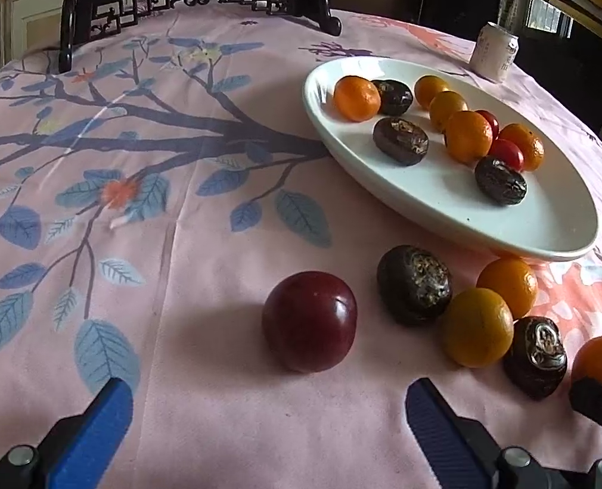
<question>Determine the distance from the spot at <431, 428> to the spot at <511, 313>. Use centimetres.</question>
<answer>around 9 centimetres</answer>
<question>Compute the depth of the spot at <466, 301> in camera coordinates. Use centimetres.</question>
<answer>around 15 centimetres</answer>
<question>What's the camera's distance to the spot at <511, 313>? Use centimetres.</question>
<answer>around 15 centimetres</answer>
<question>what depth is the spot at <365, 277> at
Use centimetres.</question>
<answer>around 19 centimetres</answer>
